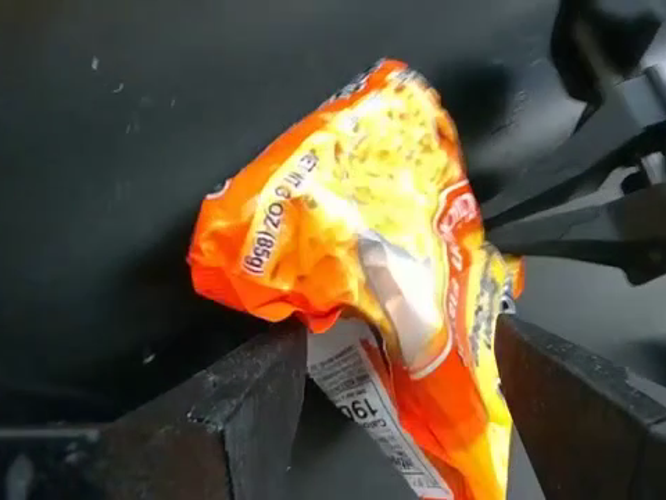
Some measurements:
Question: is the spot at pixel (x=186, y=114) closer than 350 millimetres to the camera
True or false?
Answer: True

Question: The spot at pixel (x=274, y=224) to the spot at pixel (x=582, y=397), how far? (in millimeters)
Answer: 71 millimetres

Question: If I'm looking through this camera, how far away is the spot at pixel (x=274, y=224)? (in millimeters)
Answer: 106 millimetres

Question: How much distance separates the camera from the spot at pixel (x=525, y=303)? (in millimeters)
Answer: 220 millimetres

